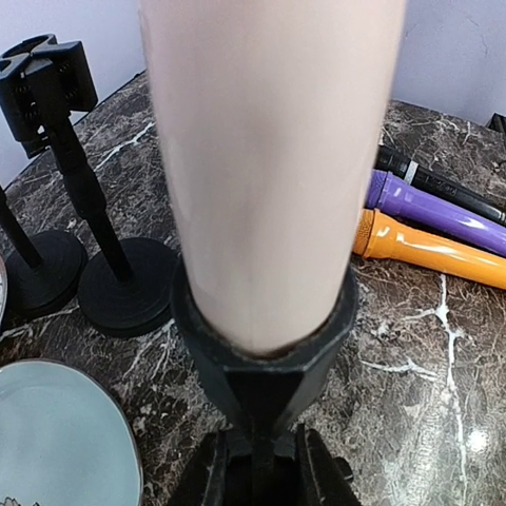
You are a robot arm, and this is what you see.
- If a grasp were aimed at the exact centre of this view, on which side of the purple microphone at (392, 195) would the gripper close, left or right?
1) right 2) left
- 2
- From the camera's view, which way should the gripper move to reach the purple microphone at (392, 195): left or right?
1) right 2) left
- 1
